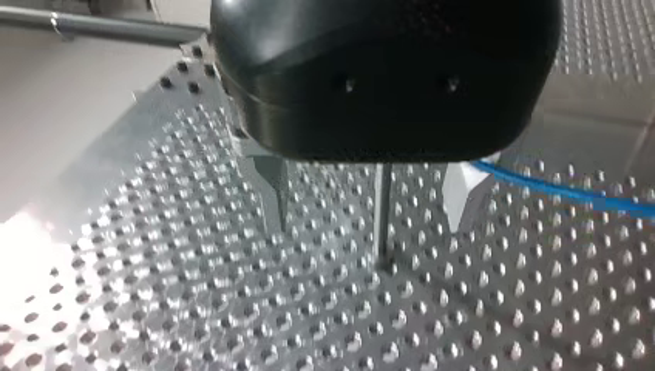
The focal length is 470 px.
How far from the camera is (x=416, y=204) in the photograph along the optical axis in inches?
12.61

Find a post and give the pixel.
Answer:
(382, 215)

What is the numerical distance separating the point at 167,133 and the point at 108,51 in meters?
1.876

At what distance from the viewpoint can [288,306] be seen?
26.9cm

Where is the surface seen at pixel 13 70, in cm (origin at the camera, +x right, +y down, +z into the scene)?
(-131.1, -53.2, 192.4)

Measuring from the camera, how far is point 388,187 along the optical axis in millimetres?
251

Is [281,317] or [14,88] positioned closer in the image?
[281,317]

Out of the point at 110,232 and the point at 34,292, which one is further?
the point at 110,232

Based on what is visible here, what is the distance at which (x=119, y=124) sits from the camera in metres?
0.400

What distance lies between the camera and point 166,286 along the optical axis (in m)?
0.283

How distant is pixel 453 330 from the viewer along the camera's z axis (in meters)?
0.255

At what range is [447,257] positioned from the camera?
0.288 meters

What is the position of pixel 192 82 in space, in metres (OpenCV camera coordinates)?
(-0.130, -0.108, 0.435)

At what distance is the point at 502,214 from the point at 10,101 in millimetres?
2011

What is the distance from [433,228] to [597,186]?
0.399ft

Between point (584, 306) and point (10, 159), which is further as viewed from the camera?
point (10, 159)

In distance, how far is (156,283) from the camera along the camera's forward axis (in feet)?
0.934

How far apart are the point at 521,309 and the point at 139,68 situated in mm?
1929
